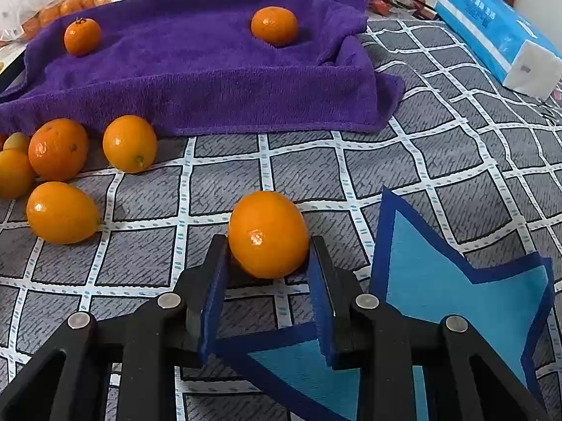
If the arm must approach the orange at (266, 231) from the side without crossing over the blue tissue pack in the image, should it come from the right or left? Left.
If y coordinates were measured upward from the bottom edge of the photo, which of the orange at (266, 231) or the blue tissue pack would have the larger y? The blue tissue pack.
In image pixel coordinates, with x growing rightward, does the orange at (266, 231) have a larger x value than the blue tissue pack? No.
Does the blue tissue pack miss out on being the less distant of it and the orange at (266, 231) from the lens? Yes.
